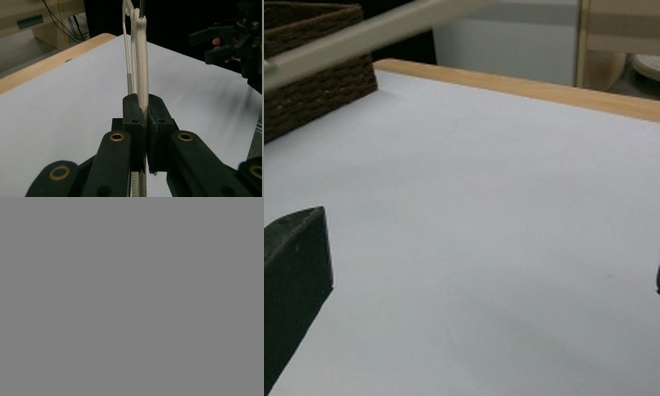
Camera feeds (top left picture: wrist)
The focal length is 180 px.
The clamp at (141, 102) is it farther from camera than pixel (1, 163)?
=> no
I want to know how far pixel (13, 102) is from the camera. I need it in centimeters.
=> 38.8 centimeters
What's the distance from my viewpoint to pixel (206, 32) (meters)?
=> 0.366 meters
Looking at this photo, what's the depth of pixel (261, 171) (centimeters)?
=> 6.0 centimeters
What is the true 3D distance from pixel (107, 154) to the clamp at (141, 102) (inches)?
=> 1.5 inches
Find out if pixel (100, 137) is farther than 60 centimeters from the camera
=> no
